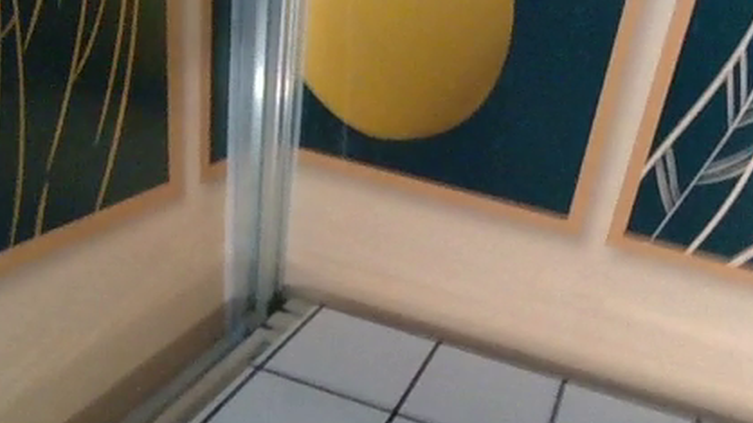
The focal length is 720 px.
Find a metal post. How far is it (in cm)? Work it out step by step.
Pixel: (265, 96)
Endpoints: (229, 97), (301, 99)
Apparent size = sqrt((301 - 229)**2 + (99 - 97)**2) = 72 px
Real size ~ 5.2 cm
Distance = focal length * real size / apparent size = 720 * 5.2 / 72 = 52.0 cm
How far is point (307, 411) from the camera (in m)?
0.458
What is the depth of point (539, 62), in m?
0.480
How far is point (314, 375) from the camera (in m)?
0.495
